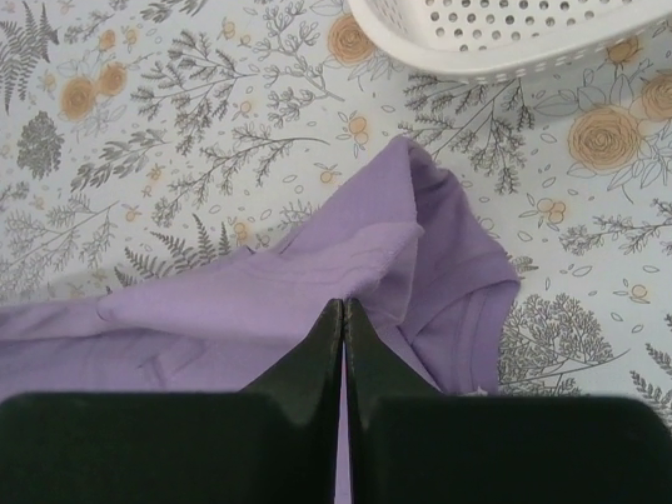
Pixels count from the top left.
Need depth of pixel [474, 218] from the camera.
About 30.9cm.
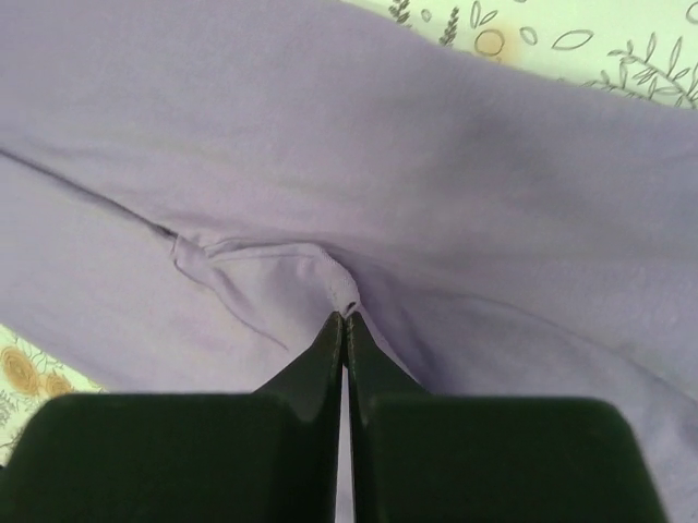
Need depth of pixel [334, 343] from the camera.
About 11.1cm.
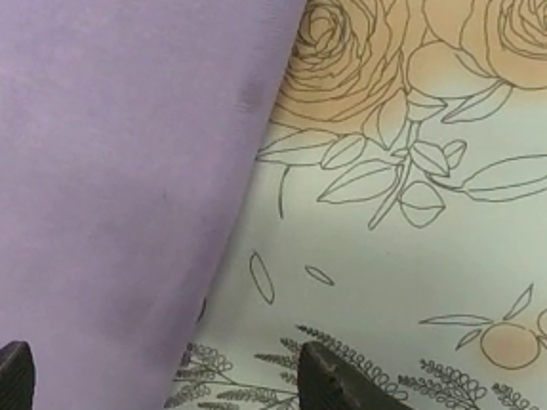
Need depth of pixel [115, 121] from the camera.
About 17.5cm.
